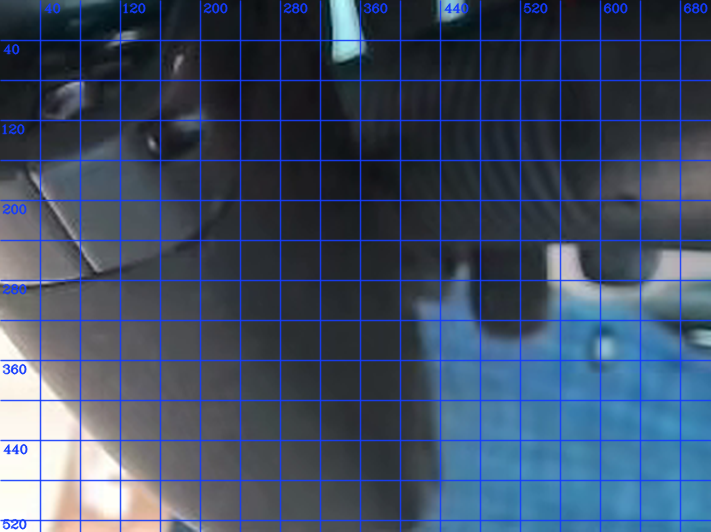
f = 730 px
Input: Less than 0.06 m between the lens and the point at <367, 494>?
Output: No
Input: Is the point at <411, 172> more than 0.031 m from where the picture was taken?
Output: Yes
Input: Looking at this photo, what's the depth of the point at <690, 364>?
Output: 0.245 m
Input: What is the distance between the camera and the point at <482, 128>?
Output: 0.068 m
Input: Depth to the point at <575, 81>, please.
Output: 0.063 m
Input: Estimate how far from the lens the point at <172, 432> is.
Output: 0.071 m
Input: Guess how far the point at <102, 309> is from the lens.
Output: 0.060 m
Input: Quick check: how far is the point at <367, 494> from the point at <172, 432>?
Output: 0.022 m
